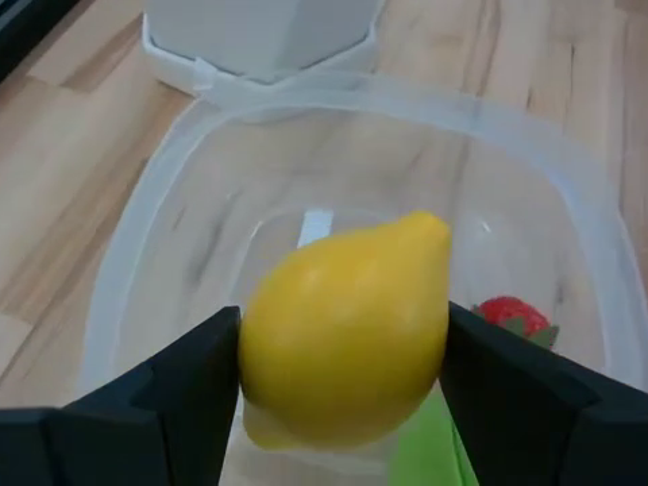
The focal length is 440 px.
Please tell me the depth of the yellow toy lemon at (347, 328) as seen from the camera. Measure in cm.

I'd estimate 8.0 cm.

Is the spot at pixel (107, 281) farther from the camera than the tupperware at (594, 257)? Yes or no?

no

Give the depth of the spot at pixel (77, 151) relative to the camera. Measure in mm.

207 mm from the camera.

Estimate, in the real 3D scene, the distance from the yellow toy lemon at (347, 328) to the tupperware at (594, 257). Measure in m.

0.124 m

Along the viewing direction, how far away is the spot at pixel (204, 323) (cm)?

9.2 cm from the camera.

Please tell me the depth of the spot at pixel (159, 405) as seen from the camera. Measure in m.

0.058 m, roughly.

